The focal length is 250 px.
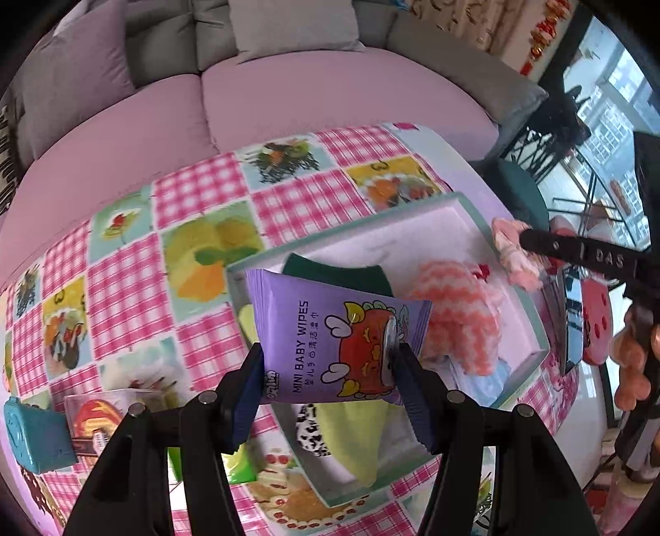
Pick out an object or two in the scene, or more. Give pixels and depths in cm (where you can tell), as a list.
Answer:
- teal box (33,433)
- dark green cloth (330,270): 20.8 cm
- purple wipes pack (334,334): 10.4 cm
- green packet (241,466): 16.0 cm
- red label (103,421)
- yellow-green cloth (355,441): 15.8 cm

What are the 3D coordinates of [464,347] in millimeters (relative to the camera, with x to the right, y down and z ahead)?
(107, 51, 176)

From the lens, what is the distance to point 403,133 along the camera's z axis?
1.220 feet

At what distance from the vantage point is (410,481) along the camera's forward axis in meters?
0.18

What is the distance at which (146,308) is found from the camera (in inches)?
8.59

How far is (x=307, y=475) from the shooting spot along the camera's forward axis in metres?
0.16

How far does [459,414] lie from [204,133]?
528mm

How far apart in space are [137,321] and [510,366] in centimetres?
40.1

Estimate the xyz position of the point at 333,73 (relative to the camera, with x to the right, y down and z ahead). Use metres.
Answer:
(0.011, -0.509, 0.456)

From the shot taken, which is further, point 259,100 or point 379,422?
point 259,100

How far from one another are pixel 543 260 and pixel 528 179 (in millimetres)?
938

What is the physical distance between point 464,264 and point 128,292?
392 mm

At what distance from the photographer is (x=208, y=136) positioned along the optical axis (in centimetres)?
37.7

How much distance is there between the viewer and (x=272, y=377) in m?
0.10

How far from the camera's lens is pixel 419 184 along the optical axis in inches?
12.41

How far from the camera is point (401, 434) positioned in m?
0.20

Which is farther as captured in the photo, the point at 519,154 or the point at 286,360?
the point at 519,154

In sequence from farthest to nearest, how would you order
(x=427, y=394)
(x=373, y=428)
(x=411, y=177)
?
(x=411, y=177) → (x=373, y=428) → (x=427, y=394)
